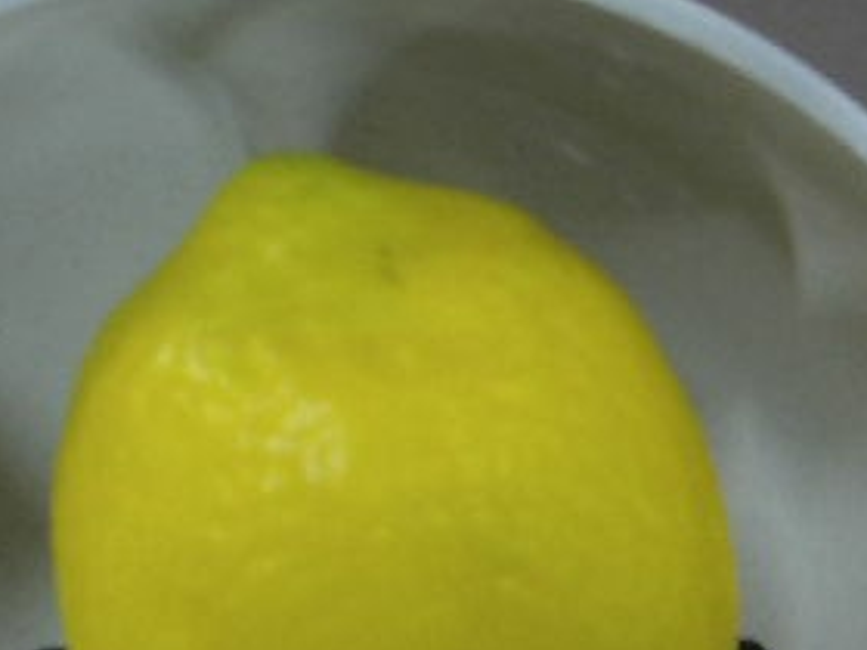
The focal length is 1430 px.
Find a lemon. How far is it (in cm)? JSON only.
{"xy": [394, 574], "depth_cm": 12.2}
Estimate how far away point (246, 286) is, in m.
0.128
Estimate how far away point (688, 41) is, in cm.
12.9
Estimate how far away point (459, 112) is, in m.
0.182
